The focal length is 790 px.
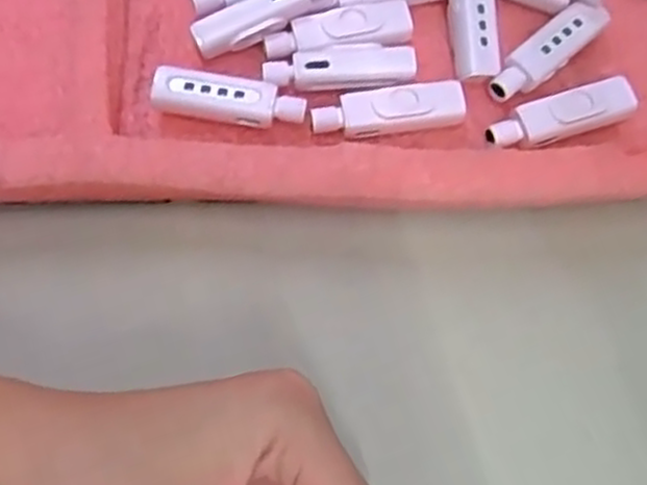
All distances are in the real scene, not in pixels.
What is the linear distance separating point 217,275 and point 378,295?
61 mm

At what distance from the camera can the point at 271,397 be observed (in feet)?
0.712

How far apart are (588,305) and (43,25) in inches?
9.17

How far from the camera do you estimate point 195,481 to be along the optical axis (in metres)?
0.204

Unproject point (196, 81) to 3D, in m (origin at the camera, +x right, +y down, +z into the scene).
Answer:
(-0.046, -0.059, 0.288)

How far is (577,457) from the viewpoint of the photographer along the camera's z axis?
28.6 cm

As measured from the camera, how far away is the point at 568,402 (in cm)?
29.0

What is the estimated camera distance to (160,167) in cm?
27.1

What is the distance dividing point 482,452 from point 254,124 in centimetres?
14.5

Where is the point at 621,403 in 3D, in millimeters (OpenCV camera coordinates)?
(108, 58, 290)

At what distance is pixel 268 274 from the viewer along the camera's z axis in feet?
0.978

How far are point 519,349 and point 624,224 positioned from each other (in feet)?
0.210

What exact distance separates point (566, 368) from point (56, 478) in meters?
0.182

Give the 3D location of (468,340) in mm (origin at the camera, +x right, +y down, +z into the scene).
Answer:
(53, 36, 295)

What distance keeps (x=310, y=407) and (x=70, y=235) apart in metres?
0.127

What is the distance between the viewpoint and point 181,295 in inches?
11.52

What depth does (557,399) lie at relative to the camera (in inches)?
11.44

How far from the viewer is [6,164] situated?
0.265m
